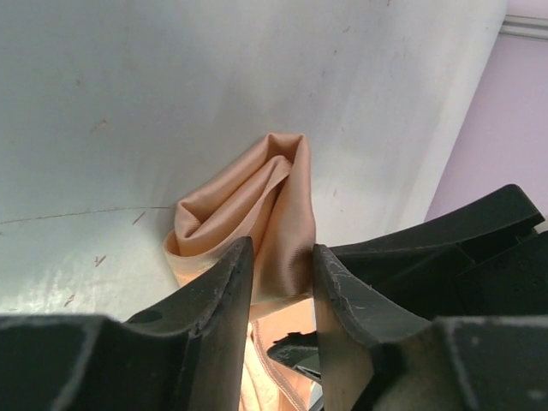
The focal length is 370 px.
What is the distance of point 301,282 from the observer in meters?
0.147

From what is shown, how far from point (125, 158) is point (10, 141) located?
33mm

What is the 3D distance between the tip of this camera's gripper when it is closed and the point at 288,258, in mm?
5

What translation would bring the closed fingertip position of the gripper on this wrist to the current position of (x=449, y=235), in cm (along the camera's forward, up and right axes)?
(1.2, 0.5, 7.5)

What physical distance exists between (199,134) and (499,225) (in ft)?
0.435

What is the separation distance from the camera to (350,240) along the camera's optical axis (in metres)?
0.371

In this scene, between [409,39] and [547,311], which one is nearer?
[547,311]

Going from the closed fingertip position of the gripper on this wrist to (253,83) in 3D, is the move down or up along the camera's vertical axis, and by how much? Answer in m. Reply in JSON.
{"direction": "up", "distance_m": 0.071}

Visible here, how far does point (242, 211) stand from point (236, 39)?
6.7 cm

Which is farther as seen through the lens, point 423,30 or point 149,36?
point 423,30

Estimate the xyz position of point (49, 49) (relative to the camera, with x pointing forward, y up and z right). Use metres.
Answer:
(0.091, 0.038, -0.055)

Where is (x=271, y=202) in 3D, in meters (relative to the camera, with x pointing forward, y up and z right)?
(0.156, 0.001, -0.001)

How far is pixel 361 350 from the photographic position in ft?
0.174

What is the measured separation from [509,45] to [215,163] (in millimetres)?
817

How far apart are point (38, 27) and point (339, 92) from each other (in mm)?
172

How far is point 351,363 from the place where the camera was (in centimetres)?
6.1

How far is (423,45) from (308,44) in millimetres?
206

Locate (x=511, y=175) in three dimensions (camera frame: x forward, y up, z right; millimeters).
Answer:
(728, 62, 483)

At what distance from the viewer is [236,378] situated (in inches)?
4.00

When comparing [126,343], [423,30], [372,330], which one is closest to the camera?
[126,343]

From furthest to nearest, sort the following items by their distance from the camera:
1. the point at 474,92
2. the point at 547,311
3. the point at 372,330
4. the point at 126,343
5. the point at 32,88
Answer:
the point at 474,92 → the point at 547,311 → the point at 32,88 → the point at 372,330 → the point at 126,343

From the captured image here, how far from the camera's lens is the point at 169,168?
0.137 meters

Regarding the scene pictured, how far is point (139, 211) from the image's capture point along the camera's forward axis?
133 mm

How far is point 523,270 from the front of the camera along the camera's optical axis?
0.154m

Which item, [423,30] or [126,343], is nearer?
[126,343]

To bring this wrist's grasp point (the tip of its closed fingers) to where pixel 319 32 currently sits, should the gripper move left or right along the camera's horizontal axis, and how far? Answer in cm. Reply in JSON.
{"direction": "right", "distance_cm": 2.0}

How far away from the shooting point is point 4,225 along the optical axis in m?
0.098
